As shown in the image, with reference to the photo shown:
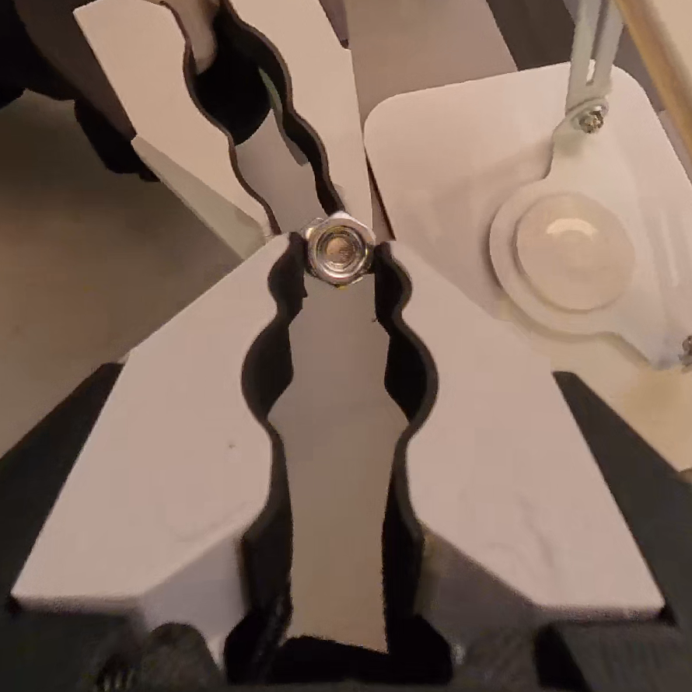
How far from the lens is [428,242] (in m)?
0.316

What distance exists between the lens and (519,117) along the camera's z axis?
1.121ft

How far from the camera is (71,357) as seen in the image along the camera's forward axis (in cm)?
28.7

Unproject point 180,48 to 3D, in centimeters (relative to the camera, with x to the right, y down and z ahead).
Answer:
(-4.7, -8.6, 17.4)

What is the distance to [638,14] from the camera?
16.9 cm

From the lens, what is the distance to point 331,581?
272 millimetres

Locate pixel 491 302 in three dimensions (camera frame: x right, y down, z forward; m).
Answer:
(0.072, -0.022, 0.310)

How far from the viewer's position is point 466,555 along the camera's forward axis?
70mm

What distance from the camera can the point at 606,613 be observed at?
65 mm

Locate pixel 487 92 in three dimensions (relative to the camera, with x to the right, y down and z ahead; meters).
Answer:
(0.080, -0.144, 0.345)

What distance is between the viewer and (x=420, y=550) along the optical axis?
0.072m

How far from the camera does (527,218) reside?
0.315 m
